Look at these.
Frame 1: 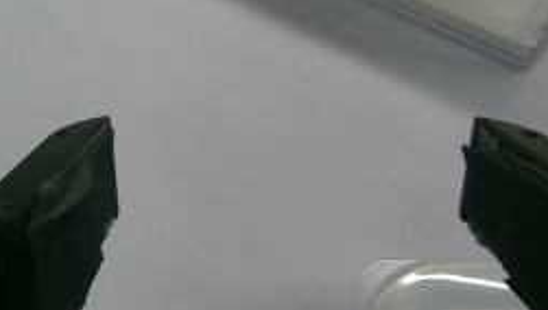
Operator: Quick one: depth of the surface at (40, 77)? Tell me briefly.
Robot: 26.2 cm from the camera.
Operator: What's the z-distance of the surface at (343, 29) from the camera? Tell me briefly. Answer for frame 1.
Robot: 27.5 cm from the camera.
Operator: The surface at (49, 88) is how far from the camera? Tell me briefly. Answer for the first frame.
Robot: 25.9 cm.
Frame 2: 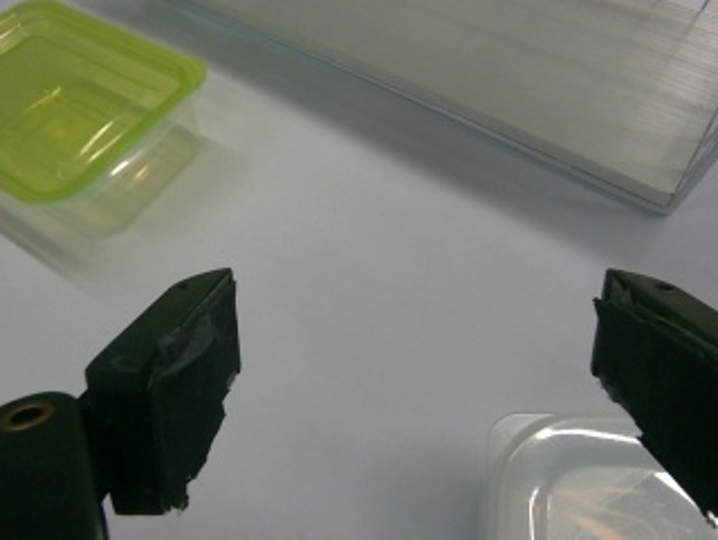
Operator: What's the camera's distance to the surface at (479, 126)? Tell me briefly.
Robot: The surface at (479, 126) sits about 28.3 cm away.
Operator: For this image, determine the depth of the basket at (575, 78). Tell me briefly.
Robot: Roughly 28.5 cm.
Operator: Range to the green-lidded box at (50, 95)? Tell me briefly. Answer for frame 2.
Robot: The depth is 27.7 cm.
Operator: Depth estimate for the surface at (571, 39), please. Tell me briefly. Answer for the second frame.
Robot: Maybe 30.1 cm.
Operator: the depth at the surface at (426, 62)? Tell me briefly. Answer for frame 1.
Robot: 26.6 cm from the camera.
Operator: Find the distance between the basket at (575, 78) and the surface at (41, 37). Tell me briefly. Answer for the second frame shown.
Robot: I get 31.6 cm.
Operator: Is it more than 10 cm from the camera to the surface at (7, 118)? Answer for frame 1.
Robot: Yes
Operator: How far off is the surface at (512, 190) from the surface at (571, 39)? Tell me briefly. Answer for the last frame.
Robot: Around 11.7 cm, point to point.
